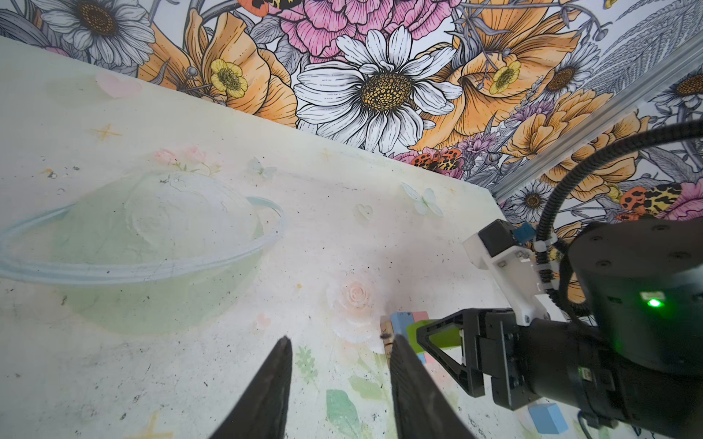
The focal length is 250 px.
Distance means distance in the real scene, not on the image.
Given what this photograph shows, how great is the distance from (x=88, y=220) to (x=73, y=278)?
6.0 cm

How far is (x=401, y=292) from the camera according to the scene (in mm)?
396

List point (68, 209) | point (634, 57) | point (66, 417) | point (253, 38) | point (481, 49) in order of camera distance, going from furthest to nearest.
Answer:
point (634, 57) > point (481, 49) > point (253, 38) > point (68, 209) > point (66, 417)

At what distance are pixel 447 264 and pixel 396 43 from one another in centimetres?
39.1

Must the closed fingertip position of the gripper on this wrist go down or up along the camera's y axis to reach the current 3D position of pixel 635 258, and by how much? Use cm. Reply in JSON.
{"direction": "up", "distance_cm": 2.7}

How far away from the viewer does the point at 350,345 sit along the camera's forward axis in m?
0.311

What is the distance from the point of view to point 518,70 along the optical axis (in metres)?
0.504

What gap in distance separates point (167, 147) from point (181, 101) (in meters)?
0.103

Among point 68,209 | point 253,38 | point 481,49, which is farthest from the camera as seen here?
point 481,49

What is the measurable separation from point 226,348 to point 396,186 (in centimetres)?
43.0

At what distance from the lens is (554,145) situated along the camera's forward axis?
0.701 meters

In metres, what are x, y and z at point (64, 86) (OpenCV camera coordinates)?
(-0.366, -0.154, 0.324)

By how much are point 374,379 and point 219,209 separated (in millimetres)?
282

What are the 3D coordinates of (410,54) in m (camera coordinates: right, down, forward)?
(0.122, -0.263, 0.442)

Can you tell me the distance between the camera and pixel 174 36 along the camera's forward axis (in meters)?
0.366

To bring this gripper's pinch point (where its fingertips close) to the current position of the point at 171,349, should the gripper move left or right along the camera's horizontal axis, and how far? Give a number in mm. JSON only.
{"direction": "left", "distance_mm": 160}

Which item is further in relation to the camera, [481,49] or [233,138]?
[481,49]

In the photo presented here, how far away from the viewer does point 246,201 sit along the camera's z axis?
1.168ft

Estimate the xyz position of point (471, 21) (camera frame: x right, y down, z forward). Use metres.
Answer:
(0.217, -0.300, 0.416)

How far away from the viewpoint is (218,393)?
230 mm

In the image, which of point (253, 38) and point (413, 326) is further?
point (253, 38)

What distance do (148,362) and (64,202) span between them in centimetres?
18.1

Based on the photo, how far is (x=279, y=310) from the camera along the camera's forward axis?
296 mm

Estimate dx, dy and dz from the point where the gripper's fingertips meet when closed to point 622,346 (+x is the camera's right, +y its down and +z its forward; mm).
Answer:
(166, 24, 51)

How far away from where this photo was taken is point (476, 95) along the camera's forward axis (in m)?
0.532

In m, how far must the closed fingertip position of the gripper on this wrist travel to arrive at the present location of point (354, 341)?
0.247

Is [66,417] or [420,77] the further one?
[420,77]
